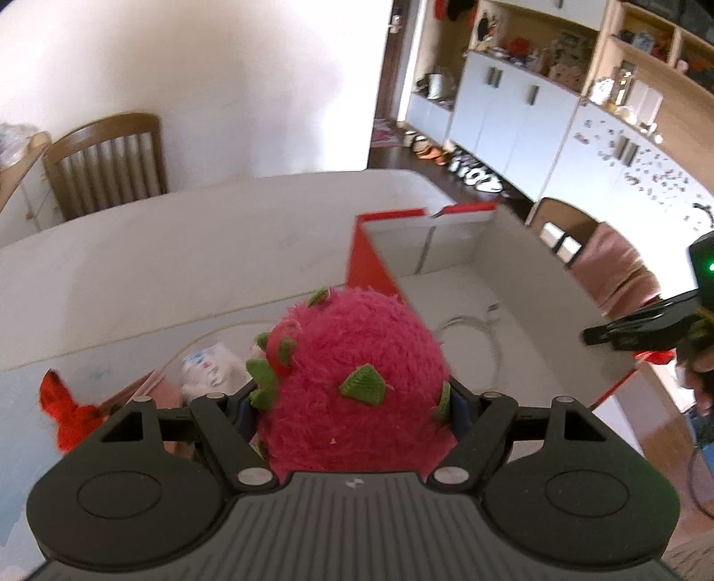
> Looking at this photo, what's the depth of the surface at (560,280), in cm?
~32.9 cm
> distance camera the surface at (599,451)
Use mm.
~56 mm
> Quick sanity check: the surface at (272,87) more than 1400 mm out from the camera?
No
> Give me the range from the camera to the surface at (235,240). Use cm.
~45.4 cm
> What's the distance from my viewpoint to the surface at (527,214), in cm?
~205.5 cm
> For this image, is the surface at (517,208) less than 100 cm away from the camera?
No
